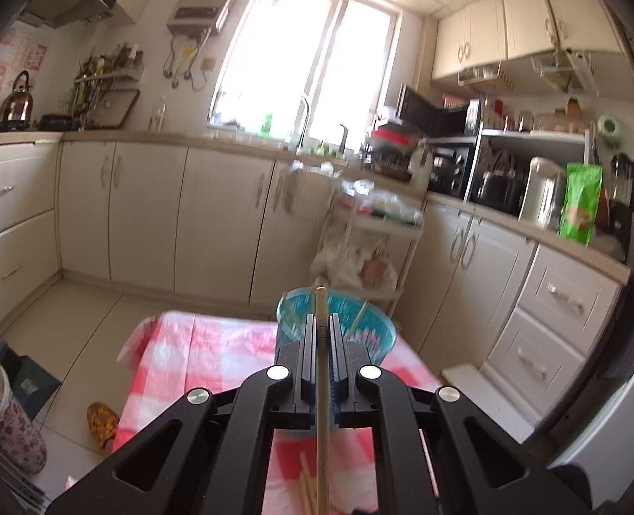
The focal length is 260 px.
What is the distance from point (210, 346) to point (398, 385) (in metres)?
0.387

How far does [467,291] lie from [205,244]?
1109 millimetres

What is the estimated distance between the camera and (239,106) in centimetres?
139.2

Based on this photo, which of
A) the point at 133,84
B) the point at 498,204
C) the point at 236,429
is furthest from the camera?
the point at 133,84

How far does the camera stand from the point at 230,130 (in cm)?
138.4

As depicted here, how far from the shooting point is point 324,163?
1.014 m

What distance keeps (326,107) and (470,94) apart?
1024 mm

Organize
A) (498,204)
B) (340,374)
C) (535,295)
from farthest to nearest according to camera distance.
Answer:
(498,204) > (535,295) > (340,374)

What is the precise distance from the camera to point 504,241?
2.409 feet

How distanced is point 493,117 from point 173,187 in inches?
68.24

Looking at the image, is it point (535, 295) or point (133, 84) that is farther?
point (133, 84)

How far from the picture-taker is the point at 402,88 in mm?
1256

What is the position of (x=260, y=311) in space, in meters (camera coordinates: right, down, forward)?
(-0.280, 0.265, 1.231)

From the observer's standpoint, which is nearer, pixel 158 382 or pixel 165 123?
pixel 158 382

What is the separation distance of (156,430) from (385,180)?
121.1 centimetres

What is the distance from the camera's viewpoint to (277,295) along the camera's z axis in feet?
3.995

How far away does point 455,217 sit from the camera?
0.989 metres

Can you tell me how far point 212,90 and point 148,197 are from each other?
33.05 inches

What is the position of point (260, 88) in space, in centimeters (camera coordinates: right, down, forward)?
(-37.1, -110.5, 138.8)

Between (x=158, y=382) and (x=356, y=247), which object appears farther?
(x=356, y=247)

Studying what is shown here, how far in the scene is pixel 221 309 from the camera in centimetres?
117.8

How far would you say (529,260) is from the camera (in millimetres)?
623

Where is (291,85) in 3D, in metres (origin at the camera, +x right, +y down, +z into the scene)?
(-0.171, -1.146, 1.435)
